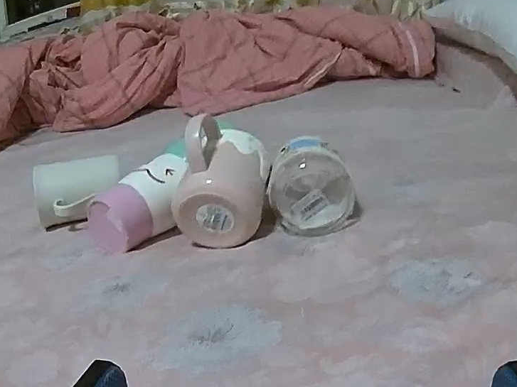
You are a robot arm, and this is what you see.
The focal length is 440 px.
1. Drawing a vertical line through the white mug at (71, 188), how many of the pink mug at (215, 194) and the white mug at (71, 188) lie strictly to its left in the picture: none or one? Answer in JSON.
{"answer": "none"}
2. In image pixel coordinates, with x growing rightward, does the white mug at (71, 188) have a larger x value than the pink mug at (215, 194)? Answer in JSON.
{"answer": "no"}
